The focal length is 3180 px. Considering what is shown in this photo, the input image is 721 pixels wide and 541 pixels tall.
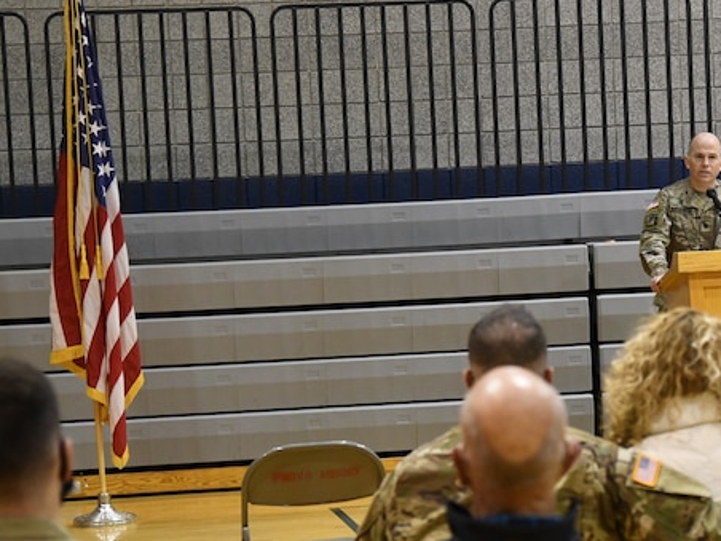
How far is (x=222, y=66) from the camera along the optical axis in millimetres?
22869

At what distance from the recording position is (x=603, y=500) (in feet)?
21.0

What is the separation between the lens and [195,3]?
22.9 meters

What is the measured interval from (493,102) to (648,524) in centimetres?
1452

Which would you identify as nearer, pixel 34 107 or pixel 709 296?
pixel 709 296

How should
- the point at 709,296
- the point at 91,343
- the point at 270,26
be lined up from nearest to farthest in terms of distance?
1. the point at 709,296
2. the point at 91,343
3. the point at 270,26

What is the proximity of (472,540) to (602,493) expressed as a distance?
6.39 ft

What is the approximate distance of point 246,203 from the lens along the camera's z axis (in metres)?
21.6

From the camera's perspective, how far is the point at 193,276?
2013cm

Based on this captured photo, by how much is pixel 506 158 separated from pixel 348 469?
40.1 ft

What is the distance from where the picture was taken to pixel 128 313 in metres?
18.0

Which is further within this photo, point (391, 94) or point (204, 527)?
point (391, 94)

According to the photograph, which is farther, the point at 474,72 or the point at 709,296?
the point at 474,72

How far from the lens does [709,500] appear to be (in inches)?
253

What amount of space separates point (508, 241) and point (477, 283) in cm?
39

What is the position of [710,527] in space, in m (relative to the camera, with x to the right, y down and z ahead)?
(0.71, 0.52, 6.38)

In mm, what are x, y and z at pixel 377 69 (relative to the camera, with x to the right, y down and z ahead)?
(120, -1434, 22702)

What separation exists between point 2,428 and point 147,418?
15736 millimetres

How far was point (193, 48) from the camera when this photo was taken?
2267cm

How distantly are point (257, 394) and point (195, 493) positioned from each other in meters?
0.78

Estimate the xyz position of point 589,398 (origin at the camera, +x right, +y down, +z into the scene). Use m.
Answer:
(1.47, 0.82, 20.35)

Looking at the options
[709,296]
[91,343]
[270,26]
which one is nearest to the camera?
[709,296]

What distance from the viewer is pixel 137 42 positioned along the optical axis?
22361 mm
